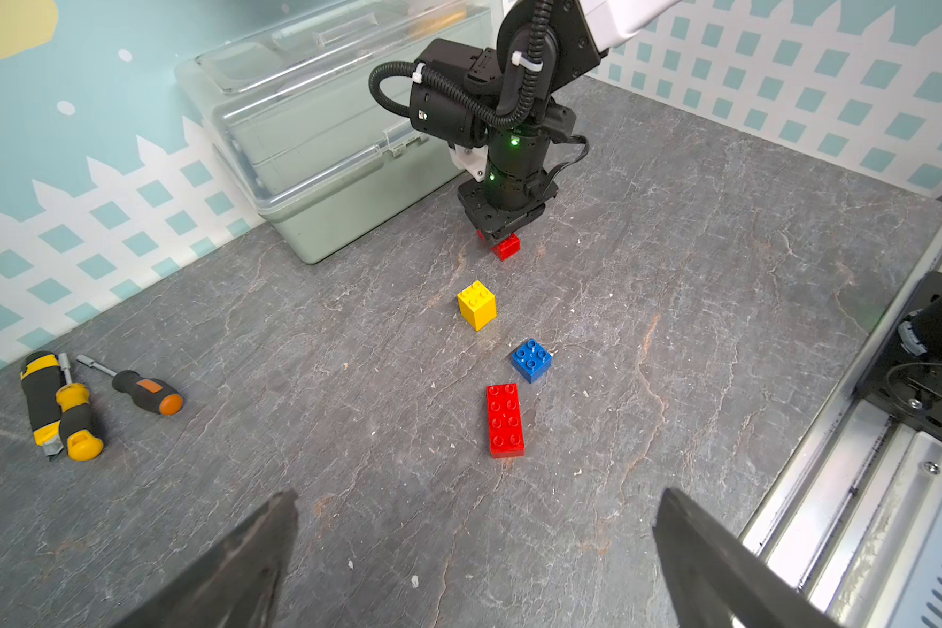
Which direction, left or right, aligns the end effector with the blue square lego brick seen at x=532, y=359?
right

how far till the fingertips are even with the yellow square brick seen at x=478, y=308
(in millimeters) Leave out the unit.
304

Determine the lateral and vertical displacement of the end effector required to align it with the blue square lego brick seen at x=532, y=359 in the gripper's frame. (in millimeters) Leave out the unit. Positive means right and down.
[62, 127]

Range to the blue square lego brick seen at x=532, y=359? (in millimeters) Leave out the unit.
381

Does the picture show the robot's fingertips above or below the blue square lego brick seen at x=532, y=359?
below

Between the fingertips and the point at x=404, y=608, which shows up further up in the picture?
the fingertips

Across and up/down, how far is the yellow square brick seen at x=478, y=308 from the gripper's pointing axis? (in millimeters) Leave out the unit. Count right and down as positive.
[6, 95]

